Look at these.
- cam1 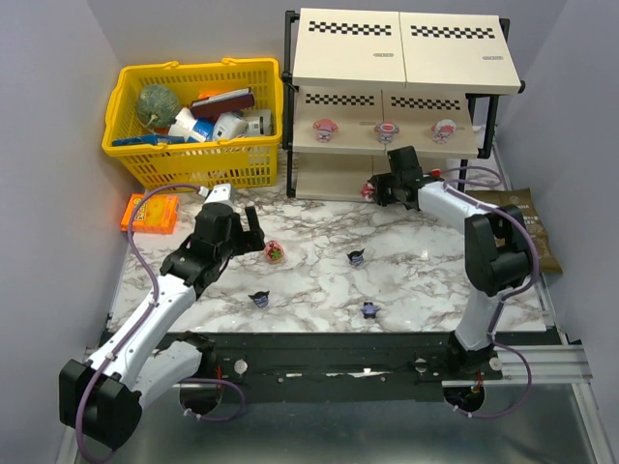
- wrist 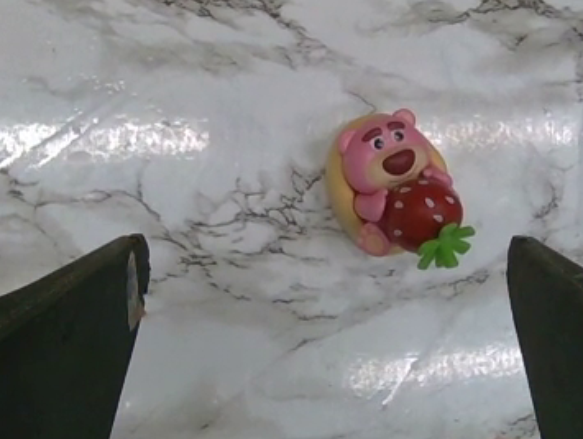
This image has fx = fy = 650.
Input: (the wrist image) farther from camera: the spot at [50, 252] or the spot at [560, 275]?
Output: The spot at [50, 252]
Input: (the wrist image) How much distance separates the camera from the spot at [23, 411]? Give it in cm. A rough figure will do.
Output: Roughly 10 centimeters
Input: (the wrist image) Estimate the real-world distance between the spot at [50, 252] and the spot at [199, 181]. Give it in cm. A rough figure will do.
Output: Roughly 7 centimeters
